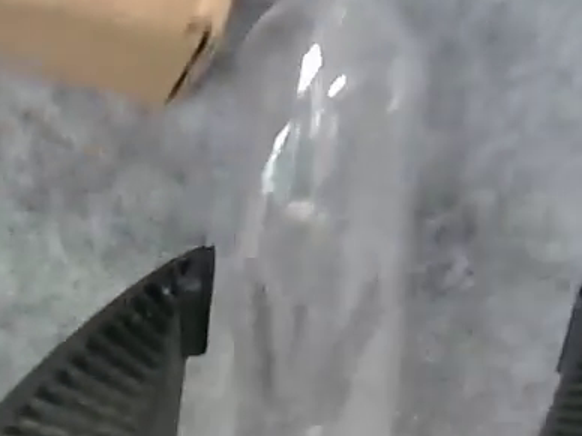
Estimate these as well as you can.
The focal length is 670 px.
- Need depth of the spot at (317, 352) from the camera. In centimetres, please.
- 16.7 cm
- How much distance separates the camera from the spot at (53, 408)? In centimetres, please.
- 9.1 cm
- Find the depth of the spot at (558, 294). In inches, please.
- 7.3 in
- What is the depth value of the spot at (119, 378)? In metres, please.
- 0.099 m
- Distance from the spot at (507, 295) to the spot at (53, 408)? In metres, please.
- 0.126 m
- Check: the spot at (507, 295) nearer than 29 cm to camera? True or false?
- True
